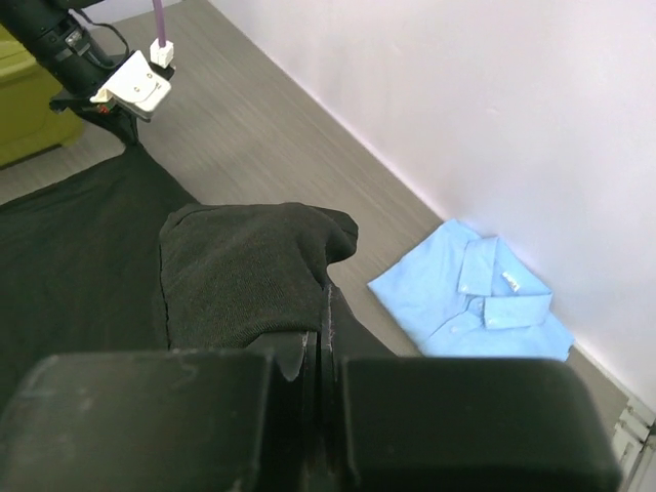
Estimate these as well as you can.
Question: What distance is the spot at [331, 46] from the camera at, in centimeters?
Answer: 67 centimeters

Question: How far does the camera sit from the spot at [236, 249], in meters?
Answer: 0.15 meters

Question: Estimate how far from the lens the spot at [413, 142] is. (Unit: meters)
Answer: 0.67 meters

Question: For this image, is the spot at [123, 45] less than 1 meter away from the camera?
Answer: Yes

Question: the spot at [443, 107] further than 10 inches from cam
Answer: Yes

